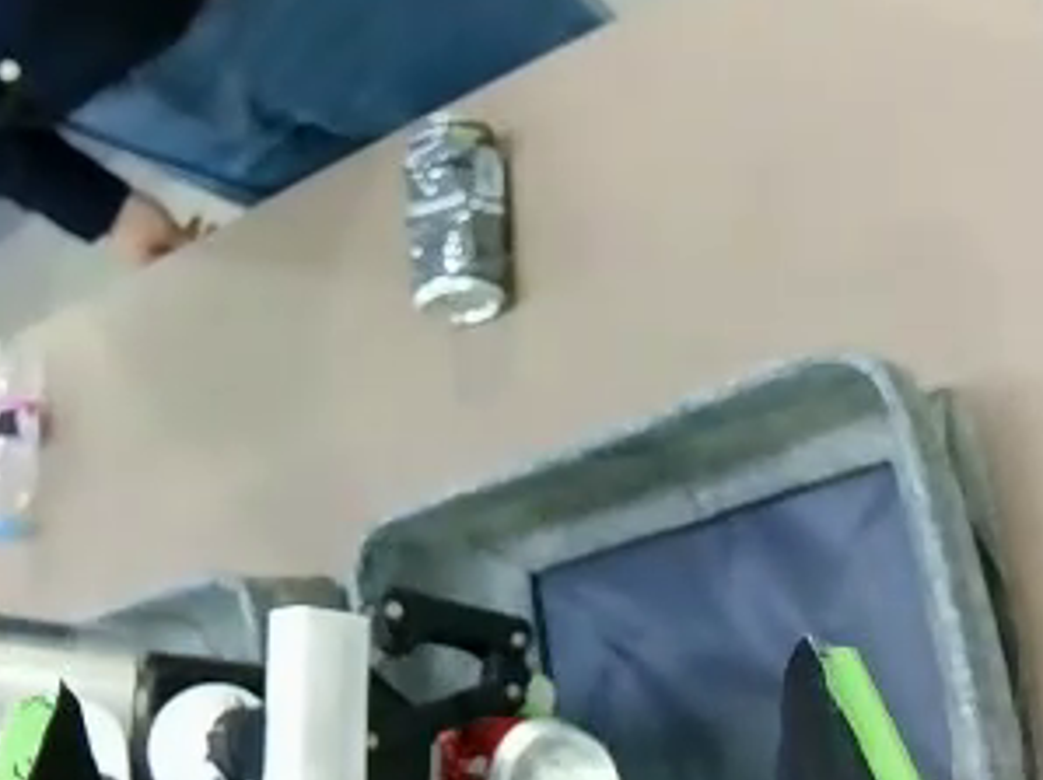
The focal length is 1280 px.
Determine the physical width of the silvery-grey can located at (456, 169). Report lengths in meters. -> Roughly 0.059 meters
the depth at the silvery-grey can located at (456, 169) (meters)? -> Roughly 0.731 meters
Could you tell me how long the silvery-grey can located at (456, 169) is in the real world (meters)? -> Roughly 0.119 meters
